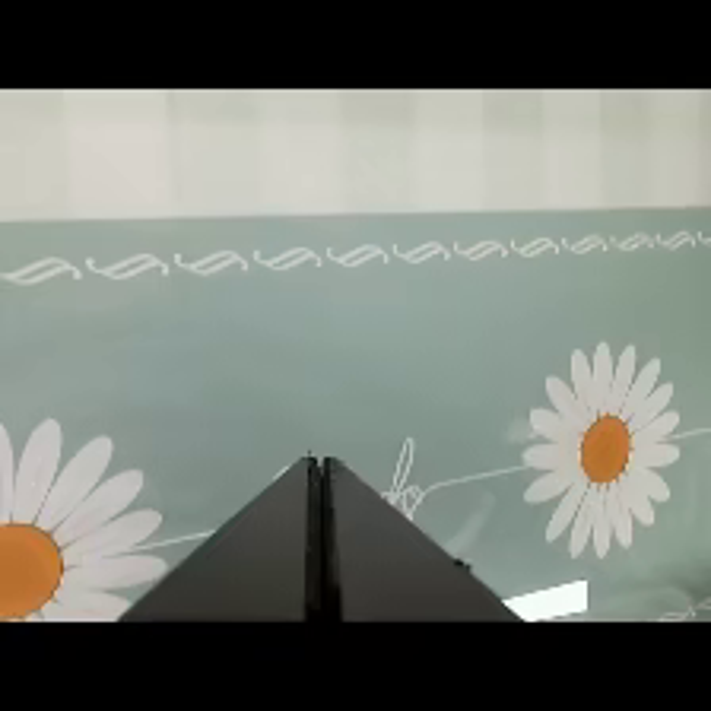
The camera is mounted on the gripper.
From the camera's viewpoint, is the spot at (534, 176) closer in than the spot at (204, 112)? (Y/N)
N

depth from camera for the spot at (280, 350)
337 millimeters

Depth reading at the spot at (277, 458)?
341 millimeters

